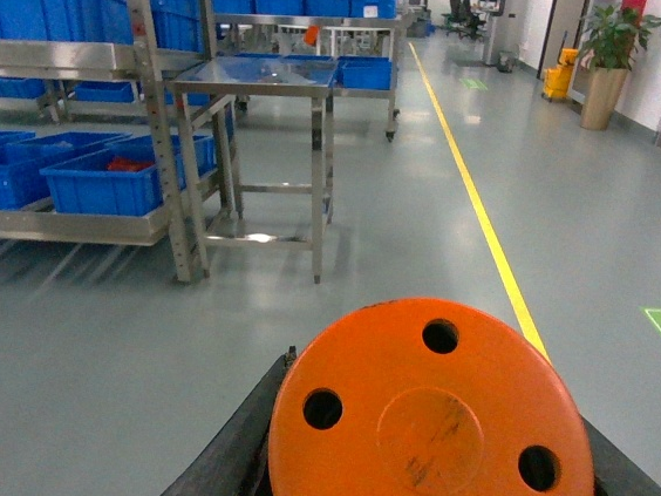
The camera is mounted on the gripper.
Need the farther of the point at (294, 474) and the point at (311, 88) from the camera. point at (311, 88)
dist the orange cap @ (428, 422) to the point at (147, 58), in millimeters? Leave out the unit. 1673
Please report the distance between the lens and the point at (147, 58). Use millimeters. Leave out the unit. 1503
how far between the point at (535, 444) and the point at (294, 474)
Use millimeters. Leave out the unit. 33
